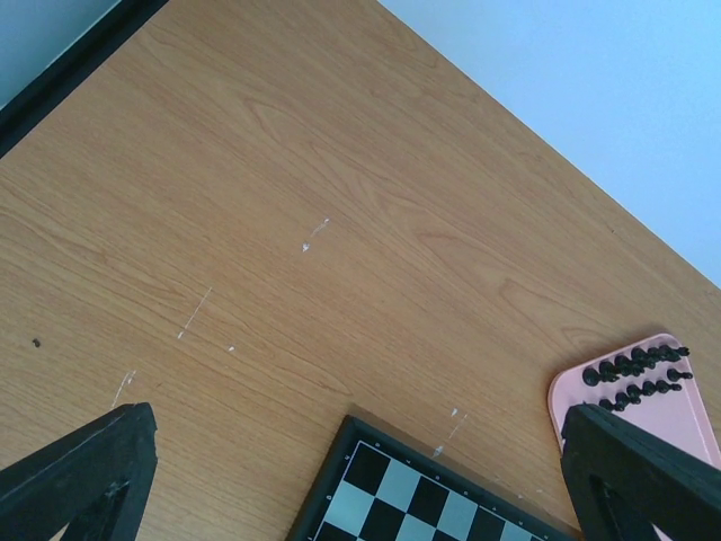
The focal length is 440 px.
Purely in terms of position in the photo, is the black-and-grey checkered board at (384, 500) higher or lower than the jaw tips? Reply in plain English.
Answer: The black-and-grey checkered board at (384, 500) is lower in the photo.
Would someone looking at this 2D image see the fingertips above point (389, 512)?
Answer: Yep.
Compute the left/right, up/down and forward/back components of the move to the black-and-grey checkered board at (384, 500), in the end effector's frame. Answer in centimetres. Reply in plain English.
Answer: Using the gripper's own axes, the move from the fingertips to the black-and-grey checkered board at (384, 500) is 2.1 centimetres right, 24.5 centimetres down and 17.2 centimetres forward.
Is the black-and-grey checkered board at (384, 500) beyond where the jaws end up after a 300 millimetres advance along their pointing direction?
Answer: nope
